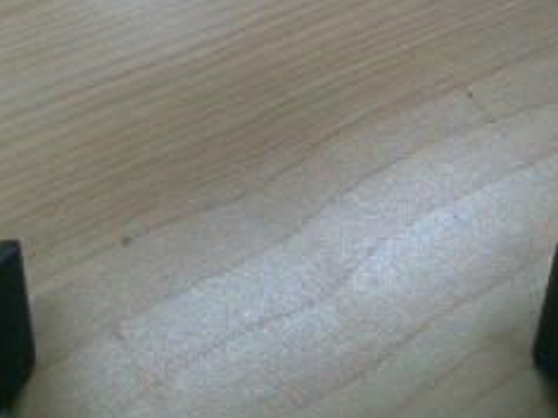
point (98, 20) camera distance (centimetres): 14
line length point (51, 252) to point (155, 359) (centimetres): 3
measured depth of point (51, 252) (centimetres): 10
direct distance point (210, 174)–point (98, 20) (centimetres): 6
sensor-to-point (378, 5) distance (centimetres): 14
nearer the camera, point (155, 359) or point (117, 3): point (155, 359)
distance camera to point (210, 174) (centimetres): 11
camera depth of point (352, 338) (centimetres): 10
